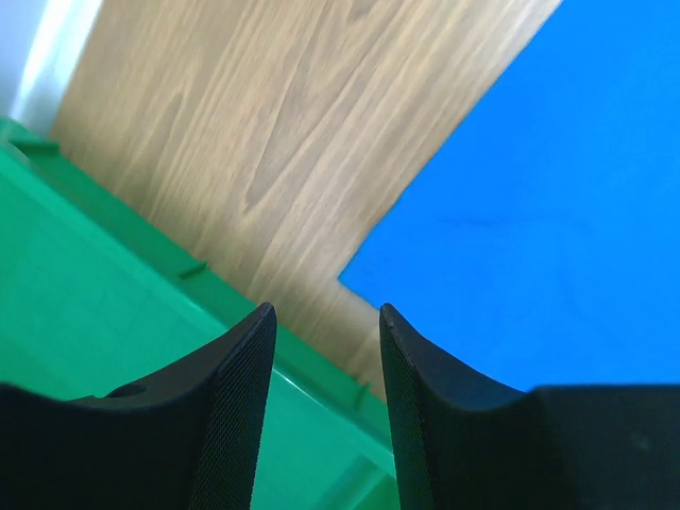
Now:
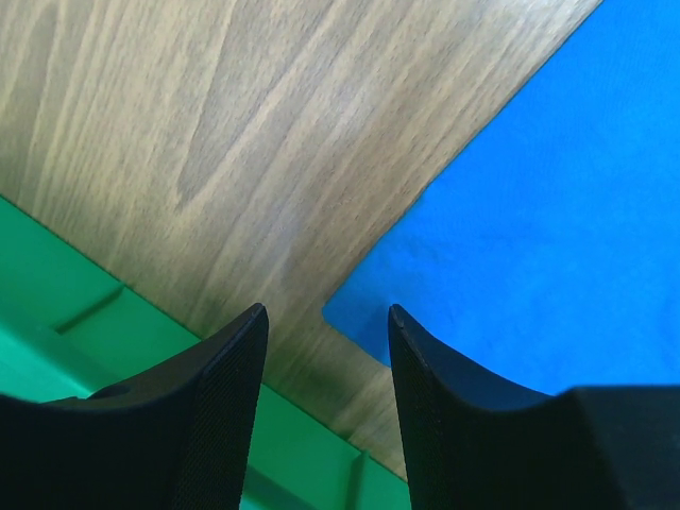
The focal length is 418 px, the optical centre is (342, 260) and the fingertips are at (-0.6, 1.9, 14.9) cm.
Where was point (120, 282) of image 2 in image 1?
[202, 263]
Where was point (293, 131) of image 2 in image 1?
[320, 161]
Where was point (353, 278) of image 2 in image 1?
[358, 255]
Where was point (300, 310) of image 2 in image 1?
[323, 280]
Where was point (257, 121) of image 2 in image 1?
[298, 156]
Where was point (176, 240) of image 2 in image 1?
[242, 234]
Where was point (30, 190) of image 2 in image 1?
[149, 203]
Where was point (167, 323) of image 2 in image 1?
[232, 294]
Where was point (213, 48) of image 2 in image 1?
[273, 113]
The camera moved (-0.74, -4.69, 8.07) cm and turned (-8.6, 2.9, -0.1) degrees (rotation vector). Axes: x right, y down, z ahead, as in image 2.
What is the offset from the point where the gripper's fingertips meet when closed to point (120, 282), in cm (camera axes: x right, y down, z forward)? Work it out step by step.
Same point in image 1: (202, 263)
Lens distortion: small
Without the rotation = (202, 263) rotated by (8.6, -2.9, 0.1) degrees = (176, 199)
Shift in y = 199 - 282 = -83 px
Pixels from centre = 199 - 260 = -61 px
Depth = (focal length × move down - pixels from centre × move ahead) / shift = (418 × (-4.69) - (-61) × 8.07) / (-83) = (-1960.42 - (-492.27)) / (-83) = -1468.15 / (-83) = 17.7 cm
Right of the camera = (x - centre x) × depth / focal length = (120 - 342) × 17.7 / 418 = -9.4 cm
Down from the camera = (y - centre y) × depth / focal length = (282 - 260) × 17.7 / 418 = 0.9 cm
Offset = (right, down, depth) - fingertips = (-9.4, 0.9, 17.7) - (-0.6, 1.9, 14.9) = (-8.8, -1.0, 2.8) cm
Between the fingers? no
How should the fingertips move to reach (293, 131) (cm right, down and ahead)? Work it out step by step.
Same point in image 1: (320, 161)
Lens distortion: small
Without the rotation = (320, 161) rotated by (8.6, -2.9, 0.1) degrees = (297, 91)
Shift in y = 91 - 131 = -40 px
Pixels from centre = 91 - 260 = -169 px
Depth = (focal length × move down - pixels from centre × move ahead) / shift = (418 × (-4.69) - (-169) × 8.07) / (-40) = (-1960.42 - (-1363.83)) / (-40) = -596.59 / (-40) = 14.9 cm
Right of the camera = (x - centre x) × depth / focal length = (293 - 342) × 14.9 / 418 = -1.7 cm
Down from the camera = (y - centre y) × depth / focal length = (131 - 260) × 14.9 / 418 = -4.6 cm
Offset = (right, down, depth) - fingertips = (-1.7, -4.6, 14.9) - (-0.6, 1.9, 14.9) = (-1.1, -6.5, 0.0) cm
Between the fingers? no
